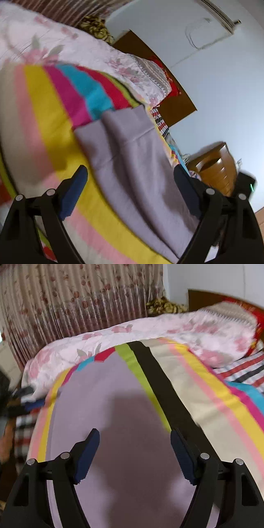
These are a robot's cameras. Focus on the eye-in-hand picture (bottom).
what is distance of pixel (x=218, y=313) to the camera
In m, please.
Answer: 0.72 meters from the camera.
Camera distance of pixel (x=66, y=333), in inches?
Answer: 58 inches.
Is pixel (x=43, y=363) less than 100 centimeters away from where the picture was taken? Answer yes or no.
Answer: Yes.
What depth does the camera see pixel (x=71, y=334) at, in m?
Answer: 1.52 meters, roughly.
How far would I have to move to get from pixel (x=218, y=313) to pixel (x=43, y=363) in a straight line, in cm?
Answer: Best guess: 135 centimeters.
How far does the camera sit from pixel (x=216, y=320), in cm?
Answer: Close to 73 centimeters.
